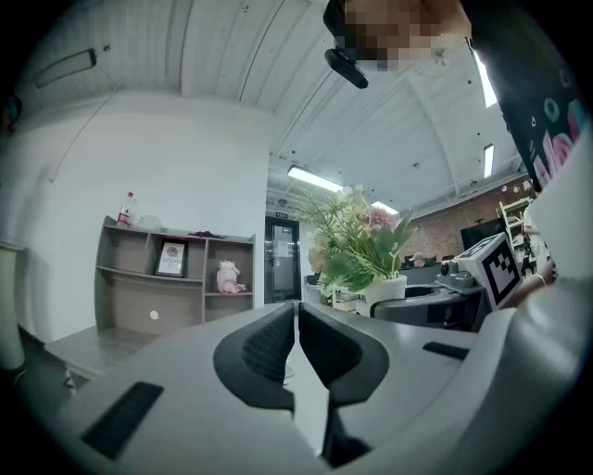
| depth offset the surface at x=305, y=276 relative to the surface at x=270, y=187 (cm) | 81 |
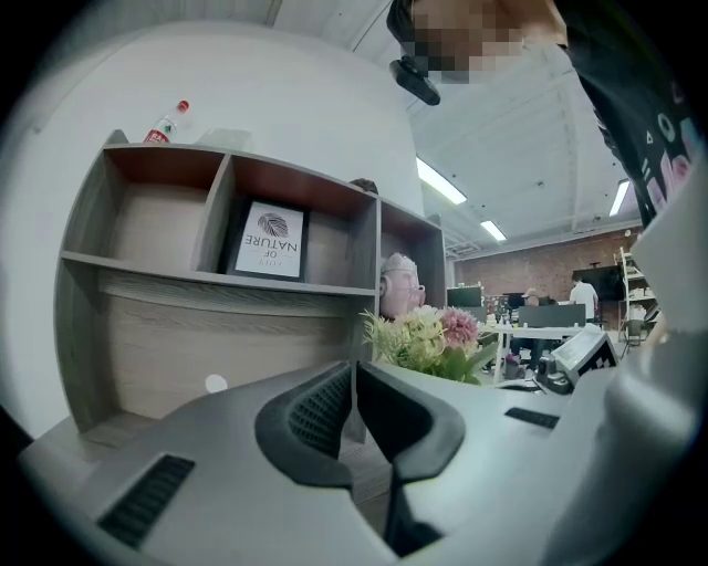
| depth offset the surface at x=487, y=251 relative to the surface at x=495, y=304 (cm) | 177 |
